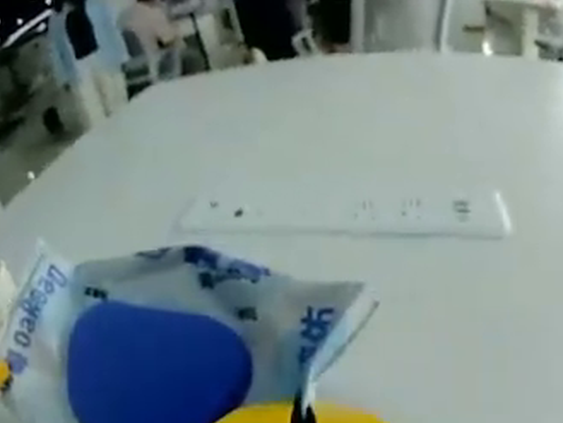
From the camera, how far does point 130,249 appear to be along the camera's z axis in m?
0.326

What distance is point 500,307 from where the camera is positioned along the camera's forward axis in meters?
0.193

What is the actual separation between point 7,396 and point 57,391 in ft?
0.130

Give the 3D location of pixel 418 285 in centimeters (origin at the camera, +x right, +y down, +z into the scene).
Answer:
(9.1, 4.8, 22.5)

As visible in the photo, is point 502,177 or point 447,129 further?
point 447,129

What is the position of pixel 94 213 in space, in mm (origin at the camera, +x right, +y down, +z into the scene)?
(-229, -2, 404)

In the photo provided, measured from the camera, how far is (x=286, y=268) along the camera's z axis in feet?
0.865

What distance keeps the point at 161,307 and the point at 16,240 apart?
1.298 feet

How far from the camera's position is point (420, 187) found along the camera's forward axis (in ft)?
1.016

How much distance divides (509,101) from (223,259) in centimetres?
48.7

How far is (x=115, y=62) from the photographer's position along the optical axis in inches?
92.11

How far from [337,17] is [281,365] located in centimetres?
239.8

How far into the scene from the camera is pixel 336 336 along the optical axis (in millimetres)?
118

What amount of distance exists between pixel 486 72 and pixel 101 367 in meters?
0.698

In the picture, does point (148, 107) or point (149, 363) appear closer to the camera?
point (149, 363)

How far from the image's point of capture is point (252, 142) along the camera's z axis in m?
0.453

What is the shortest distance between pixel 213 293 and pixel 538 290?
0.675 feet

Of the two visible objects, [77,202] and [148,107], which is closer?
[77,202]

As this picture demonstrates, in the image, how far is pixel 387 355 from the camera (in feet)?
0.621

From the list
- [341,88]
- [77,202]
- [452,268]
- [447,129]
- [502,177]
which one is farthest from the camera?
[341,88]

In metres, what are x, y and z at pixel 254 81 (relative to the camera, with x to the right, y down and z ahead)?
(-0.057, -0.265, 0.703)

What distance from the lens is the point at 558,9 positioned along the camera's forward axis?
1.830 metres

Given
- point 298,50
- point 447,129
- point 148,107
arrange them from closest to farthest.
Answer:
point 447,129 < point 148,107 < point 298,50
